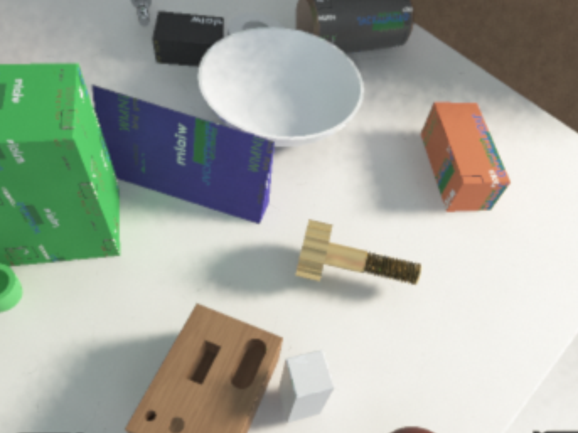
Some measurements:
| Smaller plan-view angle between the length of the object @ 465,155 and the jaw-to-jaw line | 82 degrees |
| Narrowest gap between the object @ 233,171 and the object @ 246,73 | 3.5 cm |
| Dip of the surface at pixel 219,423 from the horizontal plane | 0 degrees |
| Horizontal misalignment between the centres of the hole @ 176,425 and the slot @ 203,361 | 4.2 cm |
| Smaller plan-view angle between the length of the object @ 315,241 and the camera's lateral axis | 13 degrees |
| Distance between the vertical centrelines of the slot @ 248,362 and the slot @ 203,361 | 2.9 cm |
